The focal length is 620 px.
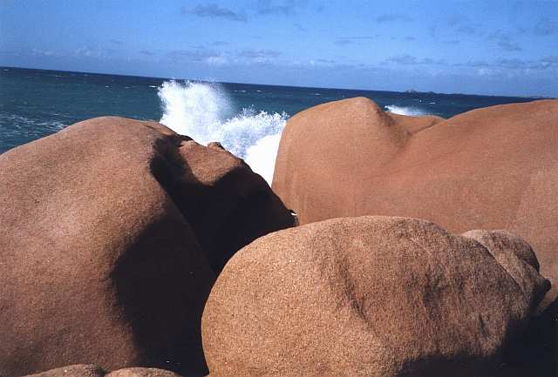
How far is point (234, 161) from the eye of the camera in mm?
3900

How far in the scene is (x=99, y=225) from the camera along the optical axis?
2928mm

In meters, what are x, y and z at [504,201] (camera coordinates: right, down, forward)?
(1.43, 0.08, 3.96)

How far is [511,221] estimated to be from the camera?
12.8 feet

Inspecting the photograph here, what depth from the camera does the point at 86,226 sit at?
9.59ft

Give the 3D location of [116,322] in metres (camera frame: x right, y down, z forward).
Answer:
(-0.76, 0.63, 2.92)

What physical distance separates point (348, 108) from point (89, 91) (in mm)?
29304

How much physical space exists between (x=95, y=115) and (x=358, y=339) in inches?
725

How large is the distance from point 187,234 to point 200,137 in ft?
37.1

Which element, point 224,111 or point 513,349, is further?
point 224,111

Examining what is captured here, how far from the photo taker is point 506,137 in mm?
4195

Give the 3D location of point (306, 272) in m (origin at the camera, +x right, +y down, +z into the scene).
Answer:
(0.11, 0.32, 2.39)

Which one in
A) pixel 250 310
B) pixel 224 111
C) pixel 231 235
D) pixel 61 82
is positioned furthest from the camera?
pixel 61 82

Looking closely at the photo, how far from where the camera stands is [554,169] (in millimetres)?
3867

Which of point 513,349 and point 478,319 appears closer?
point 478,319

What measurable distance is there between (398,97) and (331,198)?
2915 inches

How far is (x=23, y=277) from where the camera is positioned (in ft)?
9.48

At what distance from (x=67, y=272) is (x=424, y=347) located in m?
1.62

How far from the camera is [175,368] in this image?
308 cm

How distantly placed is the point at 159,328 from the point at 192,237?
482mm

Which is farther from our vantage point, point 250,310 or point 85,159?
point 85,159

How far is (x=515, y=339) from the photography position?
3080 millimetres

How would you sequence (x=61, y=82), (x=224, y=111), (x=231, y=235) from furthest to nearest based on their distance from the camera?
(x=61, y=82) → (x=224, y=111) → (x=231, y=235)
